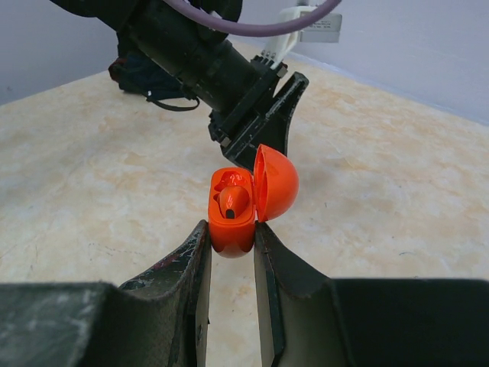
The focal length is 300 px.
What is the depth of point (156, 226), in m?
0.350
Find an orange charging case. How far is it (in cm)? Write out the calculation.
Position in the image: (240, 196)
Endpoints: (210, 235), (284, 155)
Apparent size = √((284 - 210)² + (235 - 155)²) = 109 px
Physical size ≈ 4.8 cm
Depth = focal length · physical size / apparent size = 300 · 4.8 / 109 = 13.2 cm
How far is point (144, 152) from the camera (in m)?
0.450
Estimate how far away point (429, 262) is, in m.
0.314
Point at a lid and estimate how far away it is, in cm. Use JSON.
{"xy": [276, 176], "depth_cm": 12.2}
